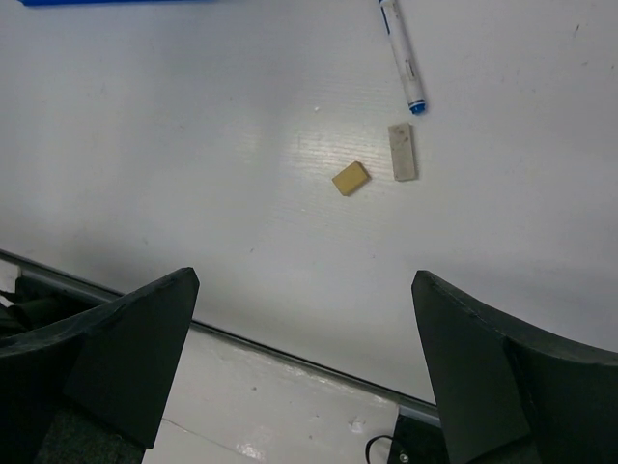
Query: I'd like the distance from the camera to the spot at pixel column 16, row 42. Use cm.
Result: 55.9
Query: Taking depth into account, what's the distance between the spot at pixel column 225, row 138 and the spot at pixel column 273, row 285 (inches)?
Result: 7.2
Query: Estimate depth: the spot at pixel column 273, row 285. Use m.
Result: 0.443
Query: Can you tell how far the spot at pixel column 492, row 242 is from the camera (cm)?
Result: 35.5
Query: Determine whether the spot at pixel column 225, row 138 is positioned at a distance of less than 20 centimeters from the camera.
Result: No
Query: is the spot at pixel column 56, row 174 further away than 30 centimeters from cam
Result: Yes
